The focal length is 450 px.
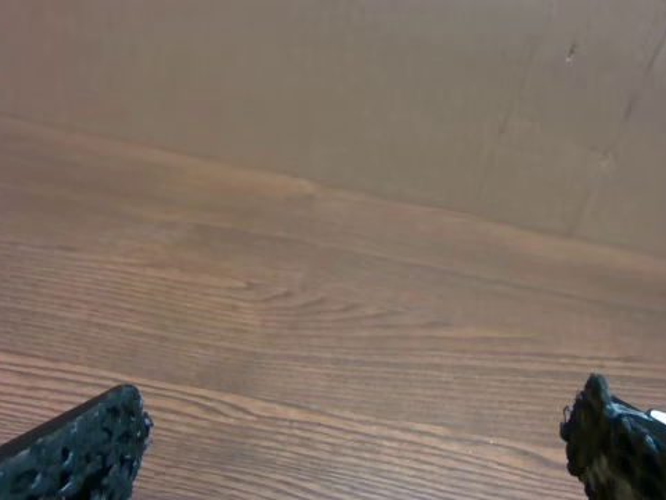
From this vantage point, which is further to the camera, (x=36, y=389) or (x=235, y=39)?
(x=235, y=39)

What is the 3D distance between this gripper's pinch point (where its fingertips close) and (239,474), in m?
0.193

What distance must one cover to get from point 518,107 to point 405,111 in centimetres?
14.2

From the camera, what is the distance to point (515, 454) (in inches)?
11.49

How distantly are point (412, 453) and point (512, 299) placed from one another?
23.2 cm

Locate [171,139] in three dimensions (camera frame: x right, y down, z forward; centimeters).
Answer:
(-21.6, -14.8, 62.3)

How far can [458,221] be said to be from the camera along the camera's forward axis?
23.50 inches

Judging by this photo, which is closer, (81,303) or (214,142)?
(81,303)

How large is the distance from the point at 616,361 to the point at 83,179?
577mm

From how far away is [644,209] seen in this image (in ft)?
1.951

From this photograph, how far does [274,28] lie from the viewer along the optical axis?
1.780 feet

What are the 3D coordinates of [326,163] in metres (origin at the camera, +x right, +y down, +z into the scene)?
(-0.007, -0.117, 0.614)

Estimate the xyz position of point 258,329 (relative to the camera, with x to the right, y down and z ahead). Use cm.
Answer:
(-5.7, 6.2, 35.5)

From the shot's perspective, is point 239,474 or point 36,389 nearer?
point 239,474

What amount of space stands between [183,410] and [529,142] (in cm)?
51.1

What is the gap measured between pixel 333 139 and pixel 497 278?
10.90 inches

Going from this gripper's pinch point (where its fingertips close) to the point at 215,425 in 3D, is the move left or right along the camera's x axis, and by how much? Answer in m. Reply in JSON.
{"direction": "left", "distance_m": 0.077}

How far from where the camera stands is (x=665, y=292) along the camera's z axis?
52.4 centimetres

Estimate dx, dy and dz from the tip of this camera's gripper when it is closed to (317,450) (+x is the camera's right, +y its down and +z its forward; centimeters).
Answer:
(-1.5, 8.8, 17.9)

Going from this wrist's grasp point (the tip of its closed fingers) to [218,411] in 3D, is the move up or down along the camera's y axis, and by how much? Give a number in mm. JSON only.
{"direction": "down", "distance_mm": 67}

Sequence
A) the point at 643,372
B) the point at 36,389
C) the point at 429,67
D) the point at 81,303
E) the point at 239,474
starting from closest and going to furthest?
the point at 239,474
the point at 36,389
the point at 81,303
the point at 643,372
the point at 429,67

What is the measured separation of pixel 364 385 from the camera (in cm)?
32.4

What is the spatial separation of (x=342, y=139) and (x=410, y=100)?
0.331 ft

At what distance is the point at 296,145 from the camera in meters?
0.607

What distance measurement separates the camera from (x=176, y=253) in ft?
1.396

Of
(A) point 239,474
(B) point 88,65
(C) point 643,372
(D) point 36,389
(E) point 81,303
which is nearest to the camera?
(A) point 239,474

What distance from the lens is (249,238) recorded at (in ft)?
1.536
